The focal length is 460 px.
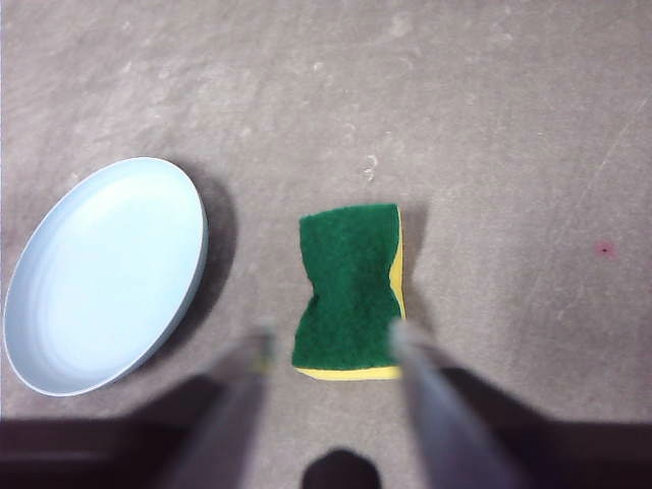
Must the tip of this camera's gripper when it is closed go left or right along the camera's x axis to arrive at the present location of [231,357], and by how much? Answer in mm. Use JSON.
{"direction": "left", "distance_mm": 23}

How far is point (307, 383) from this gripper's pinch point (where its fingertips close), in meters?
0.17

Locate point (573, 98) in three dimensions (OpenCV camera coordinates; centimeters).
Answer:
(15.5, -9.4, 30.0)

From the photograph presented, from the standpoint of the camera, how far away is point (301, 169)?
365 millimetres

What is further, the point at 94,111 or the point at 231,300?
the point at 94,111

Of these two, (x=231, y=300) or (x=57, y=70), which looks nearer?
(x=231, y=300)

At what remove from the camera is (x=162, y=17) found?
1.774 ft

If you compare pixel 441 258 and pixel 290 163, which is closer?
pixel 441 258

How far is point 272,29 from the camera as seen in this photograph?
1.487 feet

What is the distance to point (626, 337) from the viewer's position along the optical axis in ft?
0.77

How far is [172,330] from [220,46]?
302mm

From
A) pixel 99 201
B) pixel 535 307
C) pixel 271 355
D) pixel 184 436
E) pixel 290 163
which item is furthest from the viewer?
pixel 99 201

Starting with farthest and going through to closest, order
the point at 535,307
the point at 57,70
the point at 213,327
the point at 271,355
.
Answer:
1. the point at 57,70
2. the point at 213,327
3. the point at 271,355
4. the point at 535,307

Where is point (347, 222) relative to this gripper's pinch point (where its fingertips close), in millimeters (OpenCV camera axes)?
(9, -39, 151)

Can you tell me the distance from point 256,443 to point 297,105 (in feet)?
0.88

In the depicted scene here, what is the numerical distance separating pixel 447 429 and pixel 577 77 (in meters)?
0.30

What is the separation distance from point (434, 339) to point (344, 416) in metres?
0.07

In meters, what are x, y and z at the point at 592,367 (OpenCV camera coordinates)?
(0.132, 0.063, 0.235)

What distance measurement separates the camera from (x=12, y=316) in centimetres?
37.9

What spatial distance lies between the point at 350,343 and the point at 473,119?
18.1 centimetres

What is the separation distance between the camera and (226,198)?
0.38 m

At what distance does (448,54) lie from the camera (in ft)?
1.17

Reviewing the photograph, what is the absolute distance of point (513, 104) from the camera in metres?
0.32

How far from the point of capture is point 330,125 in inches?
14.61

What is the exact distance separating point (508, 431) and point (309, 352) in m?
0.20

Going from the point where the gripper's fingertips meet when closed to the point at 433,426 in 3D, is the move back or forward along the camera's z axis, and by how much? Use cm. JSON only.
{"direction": "back", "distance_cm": 3.9}

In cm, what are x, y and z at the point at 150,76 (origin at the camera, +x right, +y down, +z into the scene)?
(-19.8, -18.0, 49.8)
